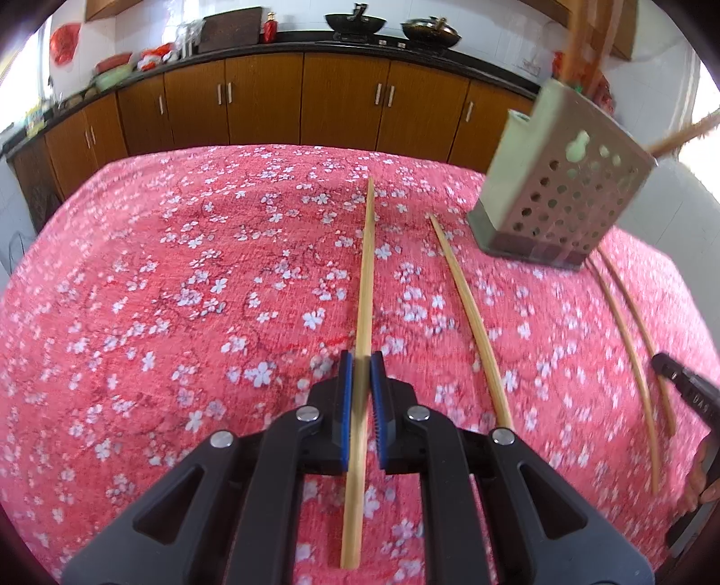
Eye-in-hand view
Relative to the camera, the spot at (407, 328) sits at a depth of 14.7 cm.
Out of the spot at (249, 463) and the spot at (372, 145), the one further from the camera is the spot at (372, 145).
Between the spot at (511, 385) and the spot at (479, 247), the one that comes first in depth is the spot at (511, 385).
